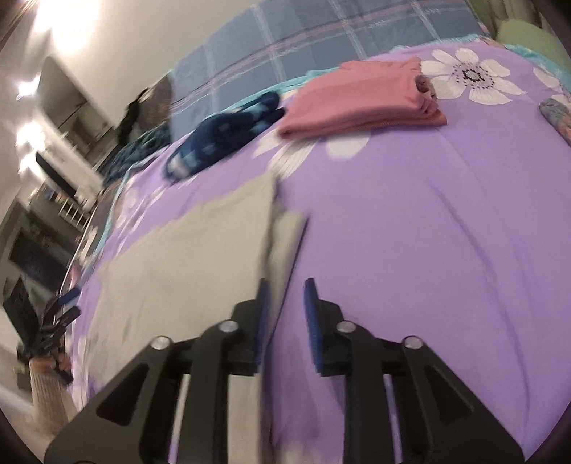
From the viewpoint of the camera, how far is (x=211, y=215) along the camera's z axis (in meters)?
0.278

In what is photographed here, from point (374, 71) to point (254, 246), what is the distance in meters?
0.313

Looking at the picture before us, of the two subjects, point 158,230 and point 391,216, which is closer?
point 391,216

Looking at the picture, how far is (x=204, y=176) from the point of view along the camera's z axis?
353mm

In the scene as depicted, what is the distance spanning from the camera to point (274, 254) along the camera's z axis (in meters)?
0.180

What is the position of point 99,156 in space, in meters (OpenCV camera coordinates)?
(-3.124, -1.250, 2.605)

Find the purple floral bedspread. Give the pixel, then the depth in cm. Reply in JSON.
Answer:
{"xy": [411, 215], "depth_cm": 13.8}

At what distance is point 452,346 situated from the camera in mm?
81

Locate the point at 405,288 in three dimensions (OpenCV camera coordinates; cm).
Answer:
(7.0, 3.3, 11.5)

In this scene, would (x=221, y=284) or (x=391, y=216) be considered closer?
(x=391, y=216)

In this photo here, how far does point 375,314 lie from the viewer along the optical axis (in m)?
0.117

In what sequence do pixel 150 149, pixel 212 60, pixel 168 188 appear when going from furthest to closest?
pixel 150 149 > pixel 212 60 > pixel 168 188

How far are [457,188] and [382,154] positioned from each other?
0.081 metres

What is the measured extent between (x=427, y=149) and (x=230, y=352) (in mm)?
209

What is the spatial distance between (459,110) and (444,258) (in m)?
0.237

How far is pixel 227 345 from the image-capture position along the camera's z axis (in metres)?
0.070

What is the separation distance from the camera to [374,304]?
0.121 meters

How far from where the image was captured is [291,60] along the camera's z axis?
0.650m
